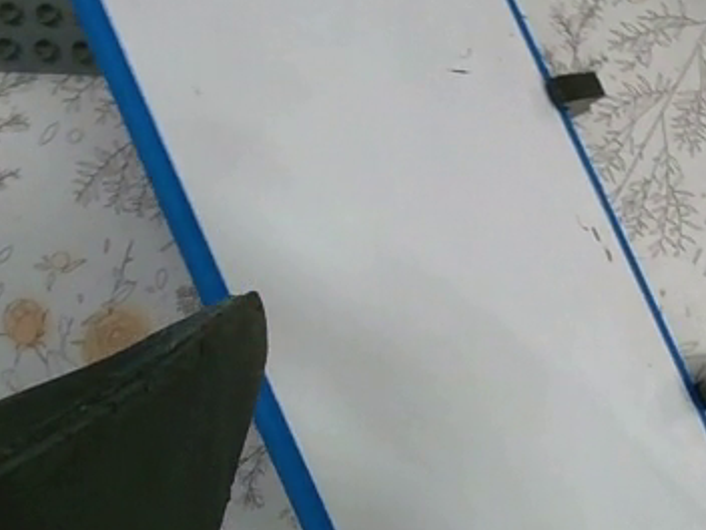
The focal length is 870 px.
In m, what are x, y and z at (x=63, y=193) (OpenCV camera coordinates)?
(-0.124, -0.032, 0.404)

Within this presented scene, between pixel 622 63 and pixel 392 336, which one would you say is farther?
pixel 622 63

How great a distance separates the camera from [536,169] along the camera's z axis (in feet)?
1.087

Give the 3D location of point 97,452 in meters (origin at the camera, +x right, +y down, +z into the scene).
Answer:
(-0.027, 0.020, 0.100)

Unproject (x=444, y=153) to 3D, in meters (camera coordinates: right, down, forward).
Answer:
(0.032, -0.038, 0.292)

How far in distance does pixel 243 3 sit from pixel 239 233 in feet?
0.241

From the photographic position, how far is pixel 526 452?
0.869ft

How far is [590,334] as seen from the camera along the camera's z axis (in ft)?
1.041

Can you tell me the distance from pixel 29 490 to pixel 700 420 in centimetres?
32.1

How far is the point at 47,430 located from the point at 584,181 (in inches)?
11.63

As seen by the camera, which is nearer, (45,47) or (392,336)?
(392,336)

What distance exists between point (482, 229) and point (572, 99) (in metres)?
0.100

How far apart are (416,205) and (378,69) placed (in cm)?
4.9

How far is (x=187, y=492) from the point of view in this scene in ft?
0.409

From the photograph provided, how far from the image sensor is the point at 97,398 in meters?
0.103

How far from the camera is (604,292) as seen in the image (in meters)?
0.334

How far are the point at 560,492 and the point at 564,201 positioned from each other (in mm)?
120

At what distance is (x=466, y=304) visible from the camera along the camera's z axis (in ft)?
0.890

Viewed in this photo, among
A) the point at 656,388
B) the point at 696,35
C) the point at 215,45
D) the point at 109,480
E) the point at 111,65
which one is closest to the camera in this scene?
the point at 109,480

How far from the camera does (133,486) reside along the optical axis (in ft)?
0.357

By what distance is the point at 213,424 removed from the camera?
135 mm

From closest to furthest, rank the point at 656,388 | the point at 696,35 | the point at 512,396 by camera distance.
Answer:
the point at 512,396 < the point at 656,388 < the point at 696,35

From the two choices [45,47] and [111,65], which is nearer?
[111,65]
